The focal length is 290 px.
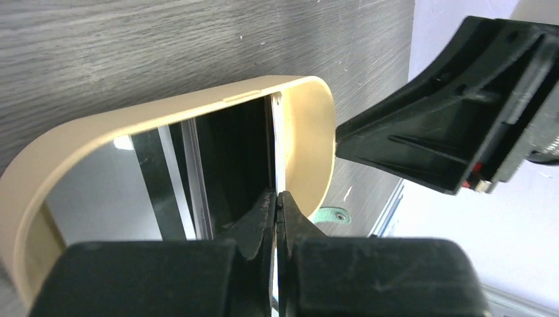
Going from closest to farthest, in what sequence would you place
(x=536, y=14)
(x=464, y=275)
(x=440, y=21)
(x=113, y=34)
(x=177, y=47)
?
(x=464, y=275)
(x=113, y=34)
(x=177, y=47)
(x=536, y=14)
(x=440, y=21)

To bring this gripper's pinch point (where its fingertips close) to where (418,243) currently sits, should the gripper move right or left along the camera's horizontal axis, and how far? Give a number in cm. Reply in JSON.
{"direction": "right", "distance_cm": 1.9}

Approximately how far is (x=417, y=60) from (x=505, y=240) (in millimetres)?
447

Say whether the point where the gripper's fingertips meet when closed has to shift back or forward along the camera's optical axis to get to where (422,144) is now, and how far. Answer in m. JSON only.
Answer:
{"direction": "forward", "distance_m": 0.032}

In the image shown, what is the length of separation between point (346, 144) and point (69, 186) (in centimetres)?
15.2

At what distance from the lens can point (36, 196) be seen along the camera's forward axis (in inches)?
2.88

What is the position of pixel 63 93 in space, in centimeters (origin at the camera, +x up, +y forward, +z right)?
(2.6, 10.9, -8.4)

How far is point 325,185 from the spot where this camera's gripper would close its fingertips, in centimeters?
8.4

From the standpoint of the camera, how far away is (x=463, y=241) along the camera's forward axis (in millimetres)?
688

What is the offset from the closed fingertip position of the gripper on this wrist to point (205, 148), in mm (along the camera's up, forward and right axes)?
(25, 10, -39)

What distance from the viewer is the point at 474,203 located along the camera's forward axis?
626 millimetres

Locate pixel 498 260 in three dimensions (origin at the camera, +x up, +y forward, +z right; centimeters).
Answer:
(-23.5, 66.1, 51.4)

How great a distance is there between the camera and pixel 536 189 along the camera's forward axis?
54.1 cm

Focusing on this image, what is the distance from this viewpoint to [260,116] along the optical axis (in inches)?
7.24

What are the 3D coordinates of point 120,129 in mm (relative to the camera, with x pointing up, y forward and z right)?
(10, 89, -50)

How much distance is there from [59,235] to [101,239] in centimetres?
1.6

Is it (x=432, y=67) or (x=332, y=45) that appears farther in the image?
(x=332, y=45)

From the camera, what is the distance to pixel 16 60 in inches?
3.82

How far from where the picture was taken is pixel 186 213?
0.513 feet

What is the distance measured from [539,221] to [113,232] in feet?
2.46

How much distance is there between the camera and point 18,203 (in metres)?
0.08

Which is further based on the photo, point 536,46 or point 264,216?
point 536,46

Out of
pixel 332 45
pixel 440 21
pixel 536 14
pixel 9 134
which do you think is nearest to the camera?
pixel 9 134

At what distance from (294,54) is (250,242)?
18.4 centimetres

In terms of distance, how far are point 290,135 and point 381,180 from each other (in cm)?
35.4

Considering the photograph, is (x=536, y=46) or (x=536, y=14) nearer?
(x=536, y=46)

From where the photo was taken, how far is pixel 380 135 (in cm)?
18.5
